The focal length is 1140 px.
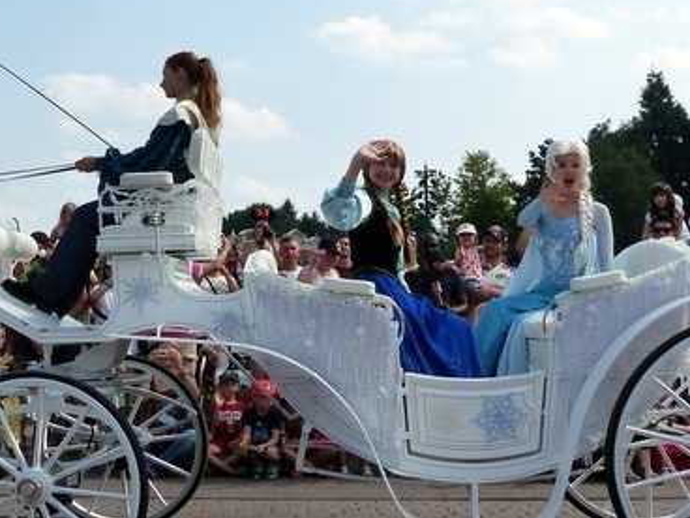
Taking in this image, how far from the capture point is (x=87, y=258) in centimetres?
547

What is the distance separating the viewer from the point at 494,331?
5.39 m

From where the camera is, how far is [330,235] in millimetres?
8881

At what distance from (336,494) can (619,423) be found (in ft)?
12.0

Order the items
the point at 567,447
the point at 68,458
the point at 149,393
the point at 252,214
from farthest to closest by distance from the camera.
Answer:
the point at 252,214 > the point at 68,458 > the point at 149,393 > the point at 567,447

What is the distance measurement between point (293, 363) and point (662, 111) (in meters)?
61.7

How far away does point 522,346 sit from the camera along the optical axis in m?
5.19

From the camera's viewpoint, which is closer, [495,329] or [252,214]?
[495,329]

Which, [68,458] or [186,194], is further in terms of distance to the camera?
[68,458]

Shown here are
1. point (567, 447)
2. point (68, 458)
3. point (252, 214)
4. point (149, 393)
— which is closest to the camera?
point (567, 447)

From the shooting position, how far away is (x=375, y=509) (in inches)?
289

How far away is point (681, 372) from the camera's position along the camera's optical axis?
520cm

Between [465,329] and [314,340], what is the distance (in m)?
0.79

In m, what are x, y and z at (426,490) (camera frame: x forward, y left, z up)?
(7.87, -0.57, -1.61)

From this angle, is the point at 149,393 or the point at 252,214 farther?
the point at 252,214

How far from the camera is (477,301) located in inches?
344

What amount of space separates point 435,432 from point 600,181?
177 ft

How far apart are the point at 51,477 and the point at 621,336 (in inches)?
97.0

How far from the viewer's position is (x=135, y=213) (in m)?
5.10

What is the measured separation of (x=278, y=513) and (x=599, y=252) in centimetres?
285

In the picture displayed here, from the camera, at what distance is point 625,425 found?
183 inches

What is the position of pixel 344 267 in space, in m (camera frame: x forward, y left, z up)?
(8.61, 0.01, -0.06)

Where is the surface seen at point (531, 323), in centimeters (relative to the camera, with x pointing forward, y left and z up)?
(509, -83, -29)
